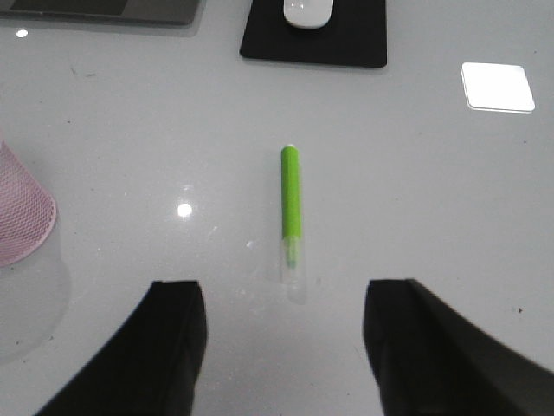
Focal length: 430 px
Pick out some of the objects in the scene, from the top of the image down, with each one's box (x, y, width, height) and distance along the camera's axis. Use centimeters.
1. black mouse pad: [240, 0, 147, 68]; 49.8 cm
2. pink mesh cup: [0, 140, 56, 127]; 33.6 cm
3. green pen: [280, 145, 23, 138]; 34.6 cm

